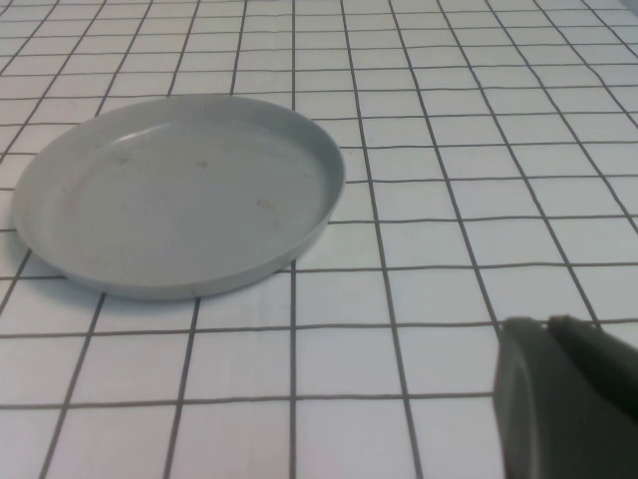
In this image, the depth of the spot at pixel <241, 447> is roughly 0.251 m.
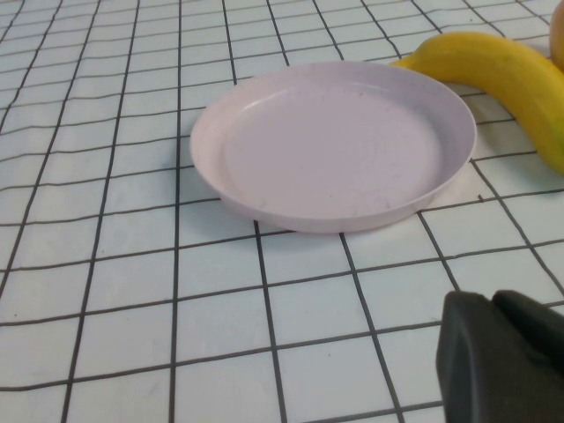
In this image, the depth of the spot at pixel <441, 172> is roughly 0.338 m.
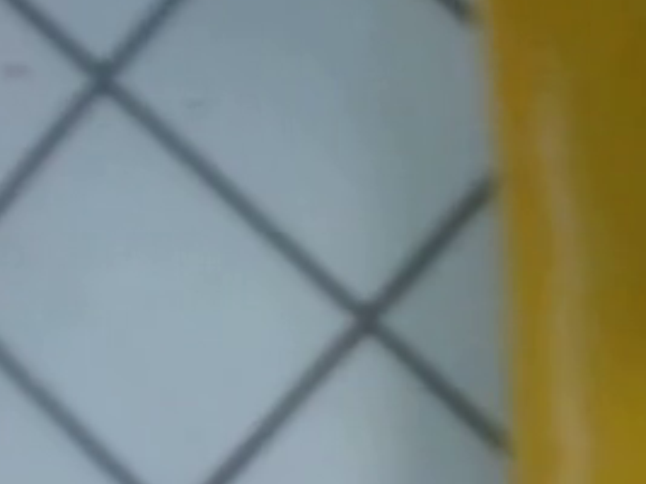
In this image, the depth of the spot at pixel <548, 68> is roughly 0.191 m.
